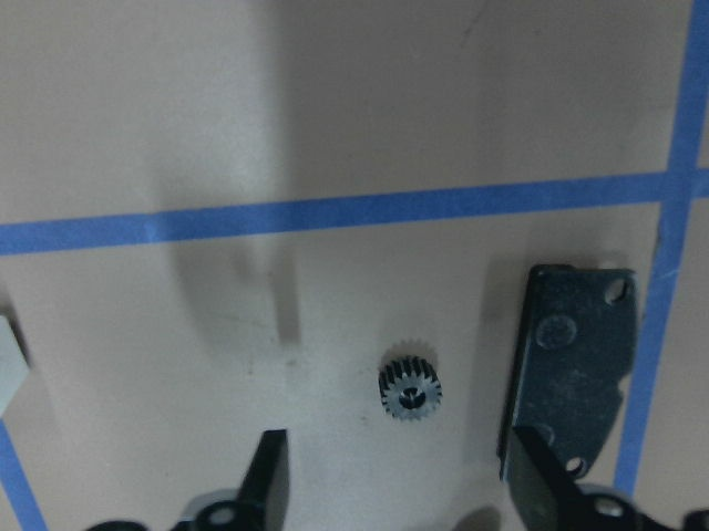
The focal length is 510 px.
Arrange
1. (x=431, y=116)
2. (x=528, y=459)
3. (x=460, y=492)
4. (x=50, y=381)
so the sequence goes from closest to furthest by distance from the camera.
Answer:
(x=528, y=459) → (x=431, y=116) → (x=50, y=381) → (x=460, y=492)

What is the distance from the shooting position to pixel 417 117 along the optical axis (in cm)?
15.4

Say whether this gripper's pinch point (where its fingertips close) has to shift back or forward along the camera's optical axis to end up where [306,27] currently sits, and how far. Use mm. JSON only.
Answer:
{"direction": "back", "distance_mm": 18}

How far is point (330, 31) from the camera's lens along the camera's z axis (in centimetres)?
14.3

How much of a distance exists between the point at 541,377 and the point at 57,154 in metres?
0.172

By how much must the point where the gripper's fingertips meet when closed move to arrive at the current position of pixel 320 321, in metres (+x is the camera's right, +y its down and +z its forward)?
(-0.025, -0.039, 0.017)

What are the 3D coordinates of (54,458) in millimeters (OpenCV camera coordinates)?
(-112, 71, 190)

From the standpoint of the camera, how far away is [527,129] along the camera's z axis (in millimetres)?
158

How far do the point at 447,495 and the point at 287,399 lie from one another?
3.19 inches

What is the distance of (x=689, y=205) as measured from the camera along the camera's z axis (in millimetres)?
171

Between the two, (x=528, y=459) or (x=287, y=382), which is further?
(x=287, y=382)

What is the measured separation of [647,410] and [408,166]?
0.140m

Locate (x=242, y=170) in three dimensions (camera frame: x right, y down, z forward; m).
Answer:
(-0.035, -0.029, 0.156)

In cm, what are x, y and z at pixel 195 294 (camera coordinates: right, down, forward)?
(-5.4, 0.9, 17.0)

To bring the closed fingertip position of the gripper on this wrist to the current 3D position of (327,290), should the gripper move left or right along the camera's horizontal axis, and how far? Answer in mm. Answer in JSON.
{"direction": "left", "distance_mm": 23}

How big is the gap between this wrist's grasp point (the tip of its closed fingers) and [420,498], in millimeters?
66

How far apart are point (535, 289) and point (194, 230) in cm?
11.2

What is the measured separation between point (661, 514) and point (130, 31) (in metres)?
0.277

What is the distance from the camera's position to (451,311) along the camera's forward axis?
0.590 ft

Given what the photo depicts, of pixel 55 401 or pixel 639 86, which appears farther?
pixel 55 401

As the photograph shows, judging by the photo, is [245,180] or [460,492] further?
[460,492]

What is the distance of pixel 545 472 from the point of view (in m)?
0.123

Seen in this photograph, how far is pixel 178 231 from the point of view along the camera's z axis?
16.1cm

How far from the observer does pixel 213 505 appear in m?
0.108

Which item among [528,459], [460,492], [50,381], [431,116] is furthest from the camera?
[460,492]

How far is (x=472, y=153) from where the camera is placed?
0.159 meters

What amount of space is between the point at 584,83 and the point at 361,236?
8.1 cm
